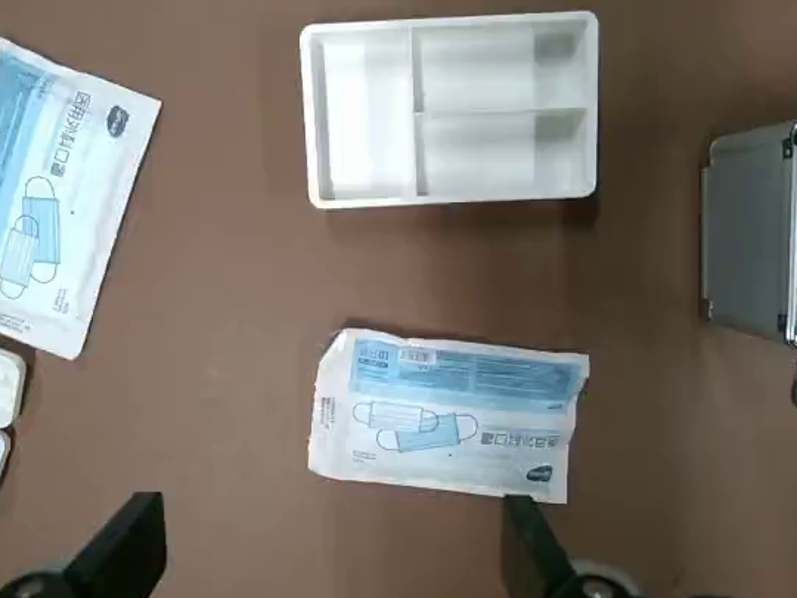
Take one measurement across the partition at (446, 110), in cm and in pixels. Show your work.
Physical size ≈ 23.6 cm
Opposite edges: (304, 117), (597, 104)
Size in the image = √((597 − 304)² + (117 − 104)²) = 293 px
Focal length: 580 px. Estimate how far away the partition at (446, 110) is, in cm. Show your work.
Depth = focal length × physical size ÷ size in the image = 580 × 23.6 ÷ 293 = 46.7 cm
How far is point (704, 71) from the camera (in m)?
0.481
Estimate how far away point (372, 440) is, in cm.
52.5
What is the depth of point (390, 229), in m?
0.506
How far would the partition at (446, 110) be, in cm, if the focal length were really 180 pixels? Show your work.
Depth = focal length × physical size ÷ size in the image = 180 × 23.6 ÷ 293 = 14.5 cm
